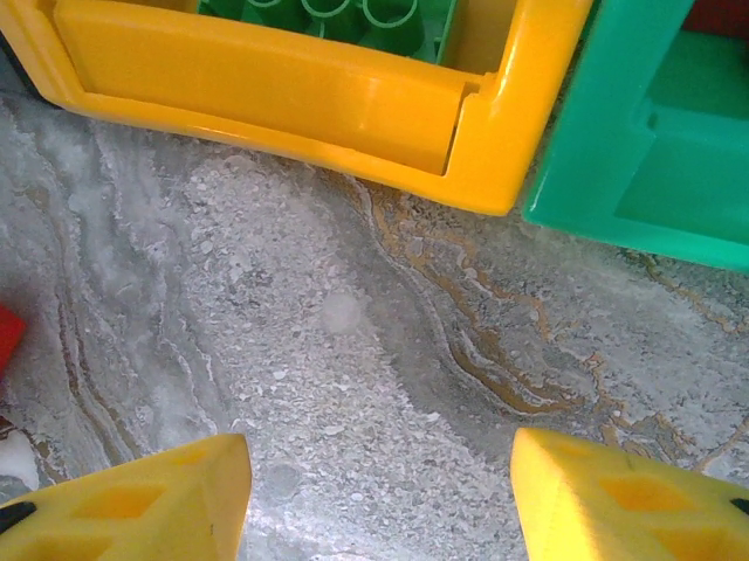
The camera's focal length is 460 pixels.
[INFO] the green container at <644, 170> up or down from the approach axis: Up.
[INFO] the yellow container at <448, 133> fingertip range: 6.5 cm.
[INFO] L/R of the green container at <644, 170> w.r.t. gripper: Right.
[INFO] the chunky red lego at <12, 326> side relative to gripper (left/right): Left.
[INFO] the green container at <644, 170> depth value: 7.9 cm.
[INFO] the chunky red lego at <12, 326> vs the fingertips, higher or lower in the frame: Higher.
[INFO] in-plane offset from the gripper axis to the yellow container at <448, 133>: 1.3 cm to the right / 6.0 cm up.
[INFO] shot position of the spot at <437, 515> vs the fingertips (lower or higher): Lower.
